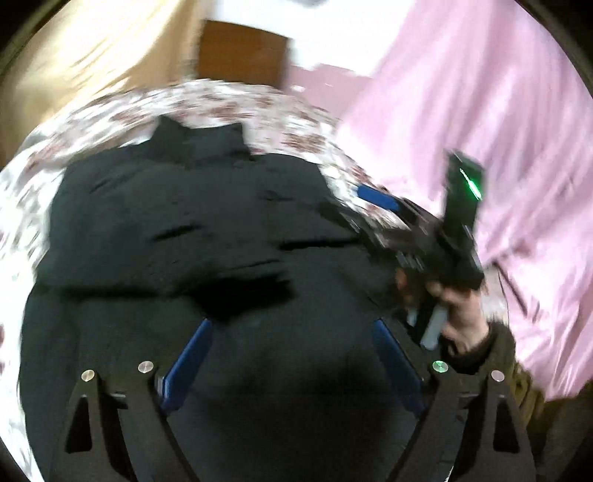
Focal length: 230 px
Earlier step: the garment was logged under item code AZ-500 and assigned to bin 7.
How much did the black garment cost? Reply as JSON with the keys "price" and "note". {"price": null, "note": "The photo can't show what the garment cost."}
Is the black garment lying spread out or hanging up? The black garment is lying spread out on the bed.
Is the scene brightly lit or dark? Brightly lit
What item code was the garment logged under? The garment was logged under item code AZ-500.
Measure how much further back the spot at pixel (190,83) is relative to the spot at pixel (370,88). Approx. 22.6 centimetres
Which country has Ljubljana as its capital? Slovenia
59 centimetres — is the floral bedspread located at (259,108) closer than that to the camera? No
How far away from the viewer does the spot at pixel (314,452) sit? Approx. 14.2 centimetres
